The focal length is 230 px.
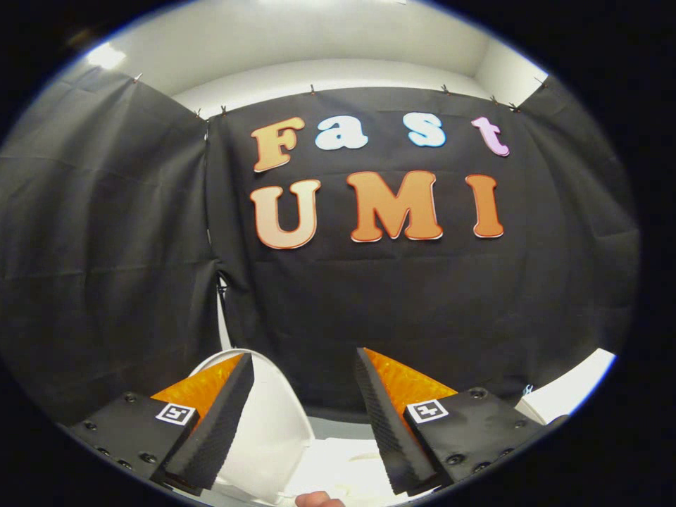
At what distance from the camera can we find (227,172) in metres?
1.153

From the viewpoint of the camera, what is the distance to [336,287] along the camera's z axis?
1.101 m

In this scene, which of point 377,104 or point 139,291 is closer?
point 139,291

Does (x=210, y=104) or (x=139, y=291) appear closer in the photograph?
(x=139, y=291)

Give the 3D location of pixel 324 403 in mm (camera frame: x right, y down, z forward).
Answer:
(-43, 1141, 1183)

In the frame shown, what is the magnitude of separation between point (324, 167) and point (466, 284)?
0.963 metres

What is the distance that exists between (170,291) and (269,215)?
26.89 inches

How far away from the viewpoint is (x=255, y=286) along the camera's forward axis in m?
1.244

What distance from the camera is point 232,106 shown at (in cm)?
116.9

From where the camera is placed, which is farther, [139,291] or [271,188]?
[271,188]

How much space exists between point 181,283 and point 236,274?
1.120ft

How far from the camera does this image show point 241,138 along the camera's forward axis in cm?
116.5

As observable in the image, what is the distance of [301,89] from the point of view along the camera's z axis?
1.079 meters

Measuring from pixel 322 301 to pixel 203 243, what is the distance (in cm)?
75.2

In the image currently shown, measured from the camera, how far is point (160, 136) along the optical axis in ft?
2.369

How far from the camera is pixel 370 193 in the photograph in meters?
1.038

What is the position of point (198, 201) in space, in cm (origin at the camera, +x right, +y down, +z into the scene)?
(-76.6, -34.1, 106.6)
